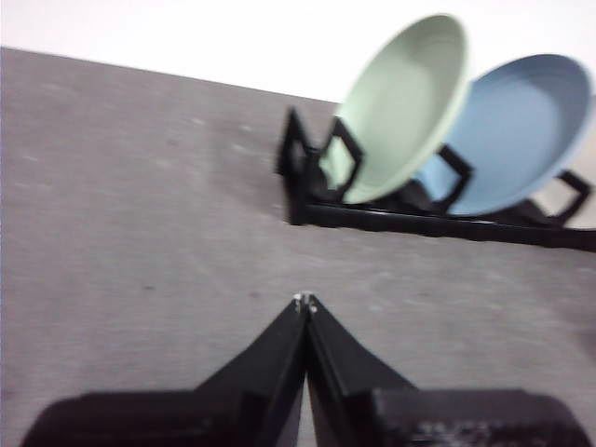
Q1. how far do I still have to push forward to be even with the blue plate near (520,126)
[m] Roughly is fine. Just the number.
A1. 0.37

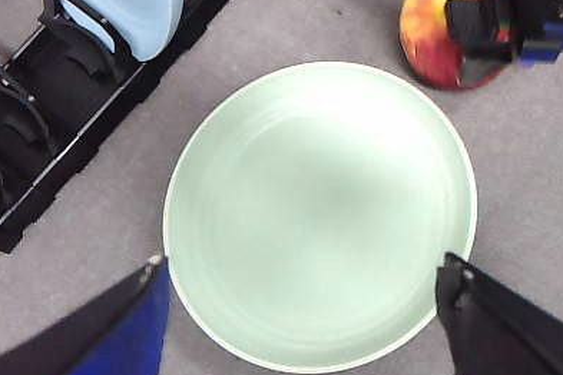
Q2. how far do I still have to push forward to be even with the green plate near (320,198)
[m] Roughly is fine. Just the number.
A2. 0.28

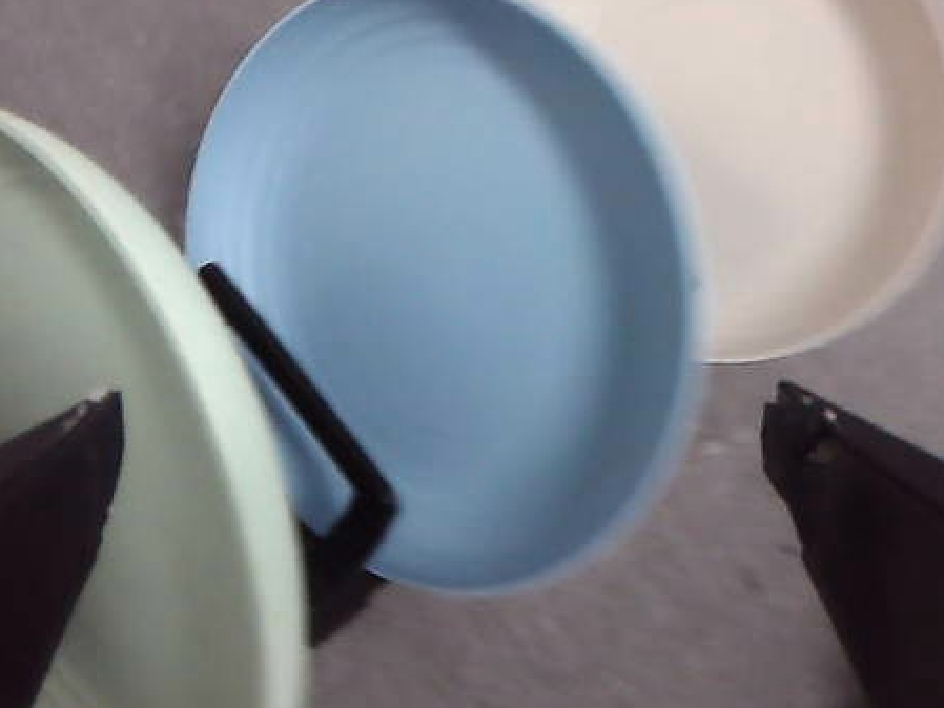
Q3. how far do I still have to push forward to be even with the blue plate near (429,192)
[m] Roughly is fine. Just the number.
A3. 0.21

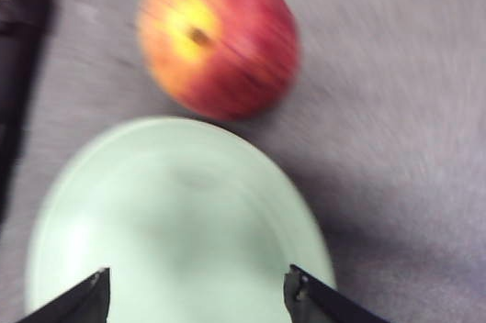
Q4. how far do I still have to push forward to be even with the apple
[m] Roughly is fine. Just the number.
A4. 0.08

